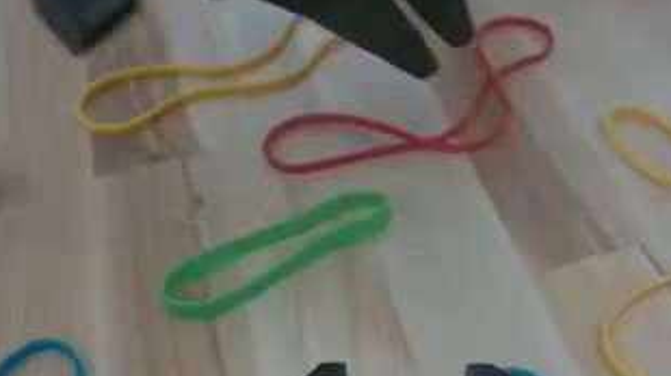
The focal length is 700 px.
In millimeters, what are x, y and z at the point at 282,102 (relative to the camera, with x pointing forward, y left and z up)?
(279, 21, 32)

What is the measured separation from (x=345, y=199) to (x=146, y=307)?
75 mm

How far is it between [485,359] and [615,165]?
0.093m

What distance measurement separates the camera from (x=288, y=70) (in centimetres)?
29.3

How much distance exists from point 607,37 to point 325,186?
0.456ft

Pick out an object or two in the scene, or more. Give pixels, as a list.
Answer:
- green band (275, 251)

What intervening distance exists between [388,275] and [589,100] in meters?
0.112

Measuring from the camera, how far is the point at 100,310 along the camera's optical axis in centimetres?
21.7

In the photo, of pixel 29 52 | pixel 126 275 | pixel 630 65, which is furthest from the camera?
pixel 29 52

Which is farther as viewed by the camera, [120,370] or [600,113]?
[600,113]

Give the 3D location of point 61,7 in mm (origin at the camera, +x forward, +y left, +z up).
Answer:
(179, 67, 44)

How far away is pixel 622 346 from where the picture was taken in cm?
19.9

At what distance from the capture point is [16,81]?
29.8 cm

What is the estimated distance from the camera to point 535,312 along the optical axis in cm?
20.8

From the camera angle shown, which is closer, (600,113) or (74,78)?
(600,113)

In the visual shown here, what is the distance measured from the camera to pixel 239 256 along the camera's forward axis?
0.229 m

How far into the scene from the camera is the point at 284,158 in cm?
25.9

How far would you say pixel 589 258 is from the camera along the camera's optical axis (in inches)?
8.70
